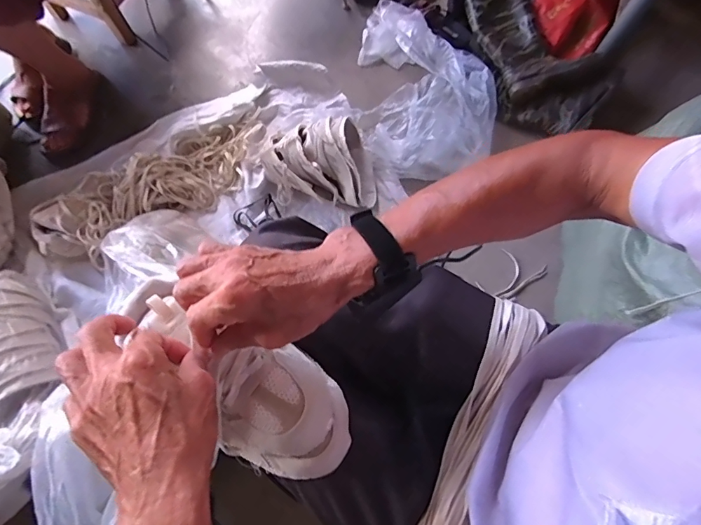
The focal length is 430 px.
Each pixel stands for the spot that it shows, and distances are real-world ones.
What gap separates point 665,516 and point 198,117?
1.17 m

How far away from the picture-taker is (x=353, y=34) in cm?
128.5

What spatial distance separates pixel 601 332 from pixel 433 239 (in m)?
0.21

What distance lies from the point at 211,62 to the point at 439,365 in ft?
3.85

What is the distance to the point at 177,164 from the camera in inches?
41.20

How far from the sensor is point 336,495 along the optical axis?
1.284 ft

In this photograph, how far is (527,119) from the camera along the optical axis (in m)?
1.12

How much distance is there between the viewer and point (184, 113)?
1.14m

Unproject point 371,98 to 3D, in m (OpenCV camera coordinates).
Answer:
(0.062, -0.477, 1.236)

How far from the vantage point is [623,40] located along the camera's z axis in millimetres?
1078

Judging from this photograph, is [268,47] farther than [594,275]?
Yes

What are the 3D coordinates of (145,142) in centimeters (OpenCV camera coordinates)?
(-53.9, -31.6, 111.4)

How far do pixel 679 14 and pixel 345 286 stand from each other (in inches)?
54.20

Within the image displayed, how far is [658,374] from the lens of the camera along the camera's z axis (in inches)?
10.07

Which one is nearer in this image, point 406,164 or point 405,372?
point 405,372

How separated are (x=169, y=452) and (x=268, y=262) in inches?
5.58

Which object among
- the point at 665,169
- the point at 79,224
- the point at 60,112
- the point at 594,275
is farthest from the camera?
the point at 60,112

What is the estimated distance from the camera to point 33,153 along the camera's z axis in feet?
3.55

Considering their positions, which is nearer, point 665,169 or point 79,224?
point 665,169

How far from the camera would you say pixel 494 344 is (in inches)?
17.04

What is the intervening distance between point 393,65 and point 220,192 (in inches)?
24.08

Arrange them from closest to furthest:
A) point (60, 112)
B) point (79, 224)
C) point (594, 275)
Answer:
point (594, 275) → point (79, 224) → point (60, 112)

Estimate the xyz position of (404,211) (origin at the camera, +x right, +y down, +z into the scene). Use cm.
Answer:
(4.3, -4.1, 34.2)
